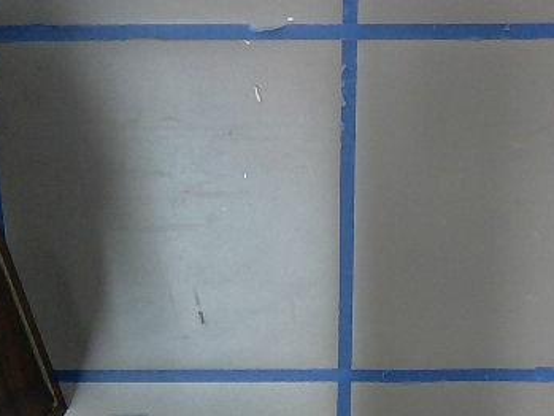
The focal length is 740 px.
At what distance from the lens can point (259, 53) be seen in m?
0.481

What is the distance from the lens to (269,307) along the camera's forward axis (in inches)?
20.27

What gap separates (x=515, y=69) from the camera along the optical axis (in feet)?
1.552

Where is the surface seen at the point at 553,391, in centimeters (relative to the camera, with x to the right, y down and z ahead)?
(19.8, 13.1, 51.6)

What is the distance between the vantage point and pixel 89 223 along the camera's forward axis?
0.510 meters

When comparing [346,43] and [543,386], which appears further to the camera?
[543,386]

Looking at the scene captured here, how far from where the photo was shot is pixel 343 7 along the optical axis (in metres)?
0.472

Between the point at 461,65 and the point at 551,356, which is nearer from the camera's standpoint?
the point at 461,65

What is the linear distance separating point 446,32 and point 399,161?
0.086 meters

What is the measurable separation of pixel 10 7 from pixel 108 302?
201 millimetres

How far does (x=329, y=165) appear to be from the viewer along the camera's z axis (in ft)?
1.617

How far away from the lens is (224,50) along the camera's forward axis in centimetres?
48.2

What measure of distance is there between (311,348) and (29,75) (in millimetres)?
261

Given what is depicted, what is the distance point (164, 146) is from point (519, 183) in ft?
0.775

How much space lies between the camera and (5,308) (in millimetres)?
489

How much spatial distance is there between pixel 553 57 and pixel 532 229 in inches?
4.42

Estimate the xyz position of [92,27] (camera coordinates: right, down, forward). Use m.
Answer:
(-0.116, -0.113, 0.484)

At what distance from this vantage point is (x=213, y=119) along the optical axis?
491mm

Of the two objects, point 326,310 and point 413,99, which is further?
point 326,310

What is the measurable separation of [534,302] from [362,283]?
12.0 centimetres

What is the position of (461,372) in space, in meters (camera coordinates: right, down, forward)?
(0.131, 0.117, 0.517)
